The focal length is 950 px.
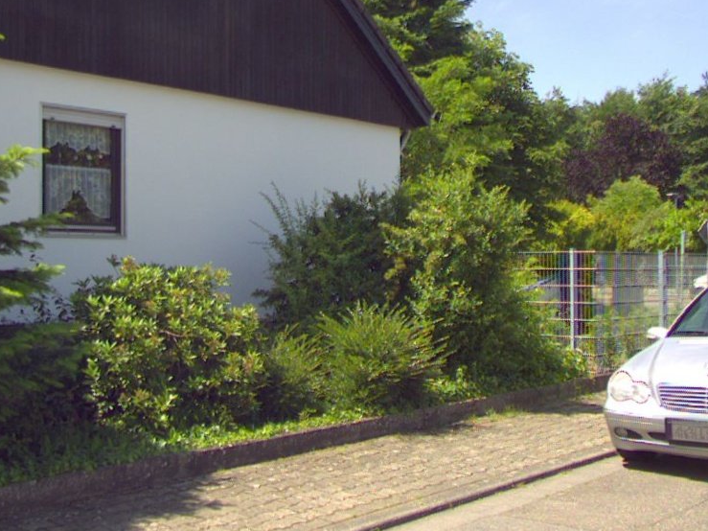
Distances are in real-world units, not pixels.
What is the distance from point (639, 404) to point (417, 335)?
3.14m

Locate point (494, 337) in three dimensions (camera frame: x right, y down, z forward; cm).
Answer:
(139, 71, 1019)

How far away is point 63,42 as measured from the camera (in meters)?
9.04

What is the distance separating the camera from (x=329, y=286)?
10.0 meters

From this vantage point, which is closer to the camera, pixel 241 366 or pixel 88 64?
pixel 241 366

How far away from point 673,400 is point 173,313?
3785 mm

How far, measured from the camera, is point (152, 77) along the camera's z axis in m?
9.93

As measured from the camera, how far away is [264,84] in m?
11.4

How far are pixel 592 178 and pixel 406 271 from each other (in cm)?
6450

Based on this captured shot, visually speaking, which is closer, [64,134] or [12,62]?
[12,62]

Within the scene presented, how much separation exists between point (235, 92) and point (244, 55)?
0.48m

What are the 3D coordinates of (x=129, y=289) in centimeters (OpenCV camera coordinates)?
(-184, 20, 768)

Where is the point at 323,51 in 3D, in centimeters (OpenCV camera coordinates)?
(-41, -262, 1218)

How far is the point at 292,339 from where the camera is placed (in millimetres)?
8953

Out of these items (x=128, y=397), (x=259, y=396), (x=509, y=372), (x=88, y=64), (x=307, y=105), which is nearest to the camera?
(x=128, y=397)

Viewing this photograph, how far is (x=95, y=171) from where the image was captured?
382 inches

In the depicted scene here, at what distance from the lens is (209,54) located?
1063 cm

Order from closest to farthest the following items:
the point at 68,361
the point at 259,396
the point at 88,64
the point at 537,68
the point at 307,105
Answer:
the point at 68,361 → the point at 259,396 → the point at 88,64 → the point at 307,105 → the point at 537,68

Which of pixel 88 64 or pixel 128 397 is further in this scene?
pixel 88 64

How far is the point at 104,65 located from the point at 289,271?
2808 millimetres

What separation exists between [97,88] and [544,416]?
5.46 m

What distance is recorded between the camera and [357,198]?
10755 millimetres

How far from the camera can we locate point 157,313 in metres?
7.70
